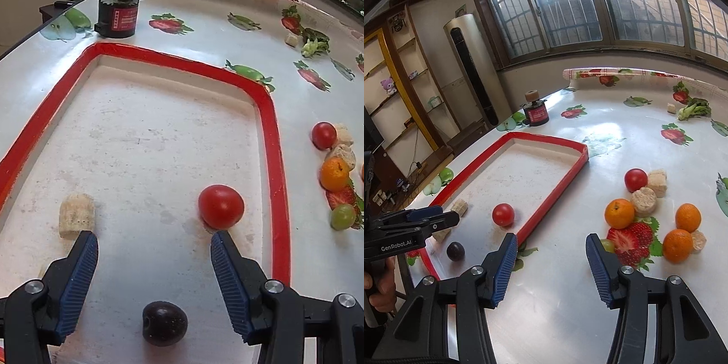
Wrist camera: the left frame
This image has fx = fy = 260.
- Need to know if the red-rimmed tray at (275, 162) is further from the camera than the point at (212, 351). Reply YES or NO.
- YES
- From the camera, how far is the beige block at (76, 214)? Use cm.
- 15.0 cm
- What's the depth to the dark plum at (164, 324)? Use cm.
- 12.9 cm
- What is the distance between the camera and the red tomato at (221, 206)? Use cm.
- 17.8 cm
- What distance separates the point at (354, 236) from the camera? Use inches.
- 9.1 in
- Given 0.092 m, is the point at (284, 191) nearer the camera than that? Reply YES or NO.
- NO
